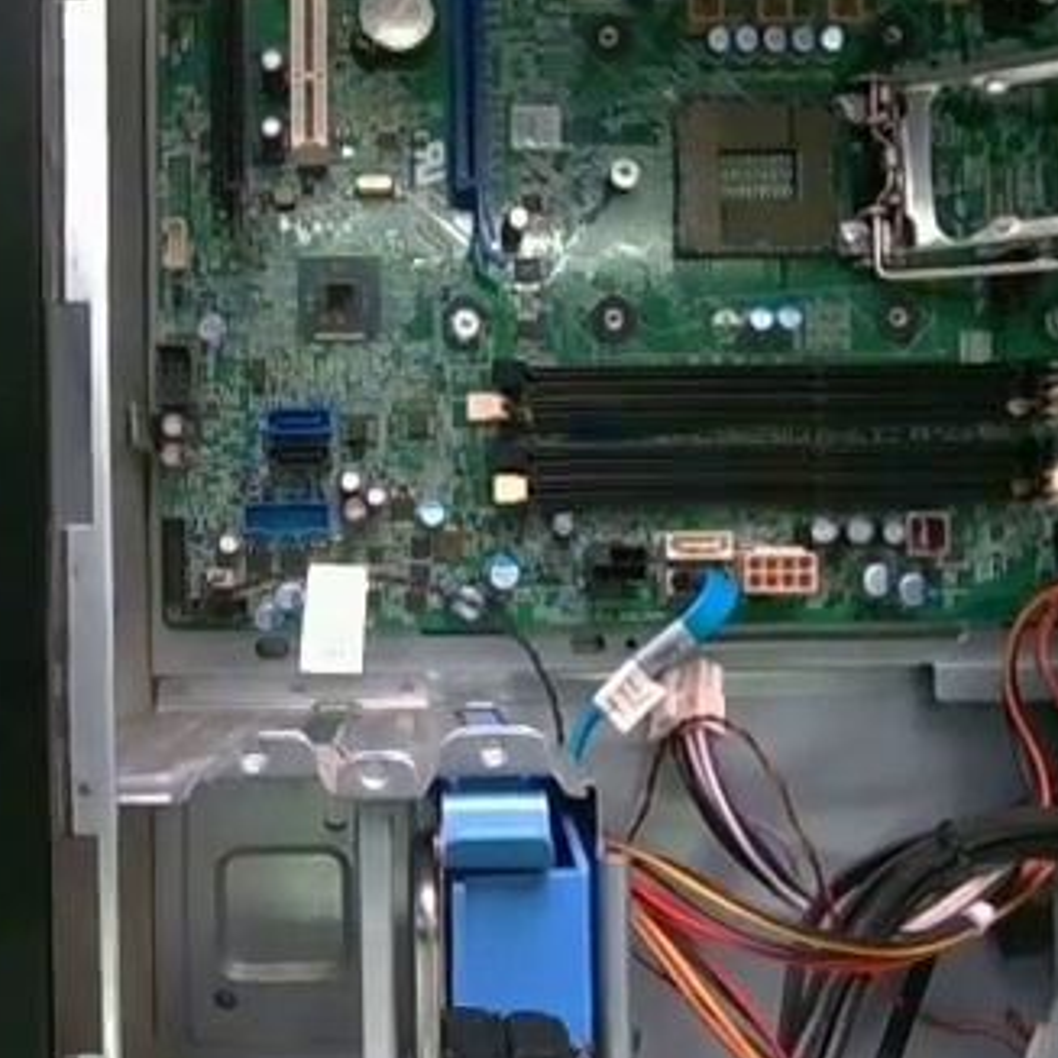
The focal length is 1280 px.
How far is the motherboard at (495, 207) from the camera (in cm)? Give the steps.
True span ≈ 24.0 cm
Endpoints: (156, 207), (1056, 207)
Apparent span = 1056 − 156 = 900 px
Distance from the camera = focal length × true span ÷ apparent span = 1280 × 24.0 ÷ 900 = 34.1 cm
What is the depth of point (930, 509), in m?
0.334
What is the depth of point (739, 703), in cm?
34.8
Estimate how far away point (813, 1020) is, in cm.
29.1
